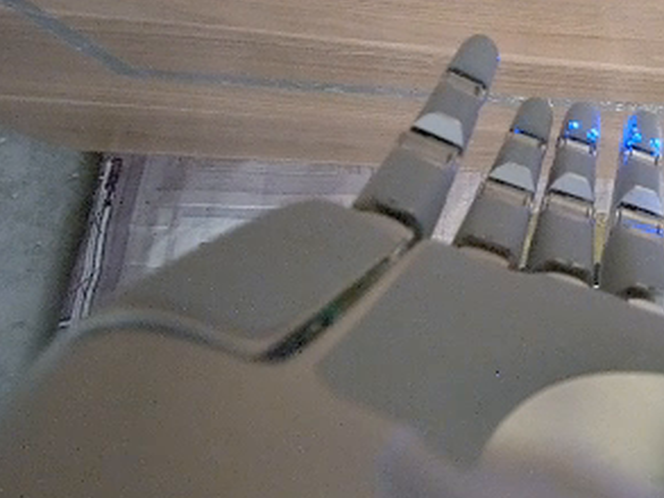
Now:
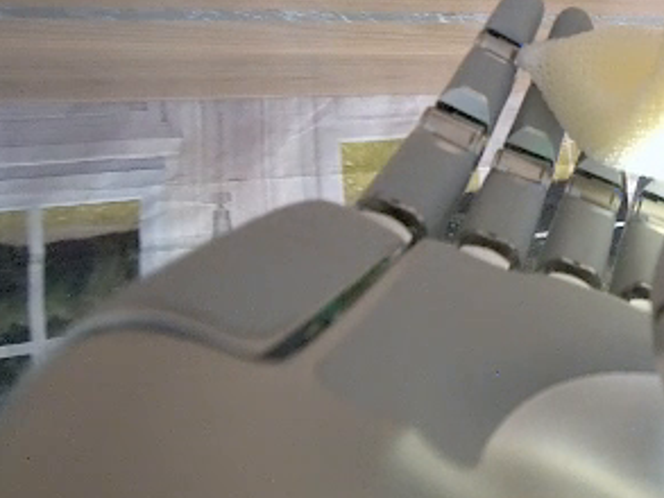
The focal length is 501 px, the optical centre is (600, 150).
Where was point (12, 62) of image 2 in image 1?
[304, 127]
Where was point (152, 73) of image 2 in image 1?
[383, 143]
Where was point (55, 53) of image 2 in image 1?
[337, 121]
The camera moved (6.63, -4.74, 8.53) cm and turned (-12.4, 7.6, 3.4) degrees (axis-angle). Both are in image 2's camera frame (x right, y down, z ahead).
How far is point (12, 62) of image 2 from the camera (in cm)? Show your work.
Match in image 1: (304, 127)
Lens distortion: small
With the camera's turn undone = (304, 127) rotated by (12.4, -7.6, -3.4) degrees = (190, 30)
Disparity in x = 190 - 12 = 178 px
Pixels from centre = 190 - 600 = -410 px
Depth = (focal length * move right - pixels from centre * move ahead) / disparity = (501 * 6.63 - (-410) * 8.53) / 178 = (3321.63 - (-3497.3)) / 178 = 6818.93 / 178 = 38.3 cm
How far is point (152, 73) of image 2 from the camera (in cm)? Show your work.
Match in image 1: (383, 143)
Lens distortion: small
With the camera's turn undone = (383, 143) rotated by (12.4, -7.6, -3.4) degrees = (288, 44)
Disparity in x = 288 - 152 = 136 px
Pixels from centre = 288 - 600 = -312 px
Depth = (focal length * move right - pixels from centre * move ahead) / disparity = (501 * 6.63 - (-312) * 8.53) / 136 = (3321.63 - (-2661.36)) / 136 = 5982.99 / 136 = 44.0 cm
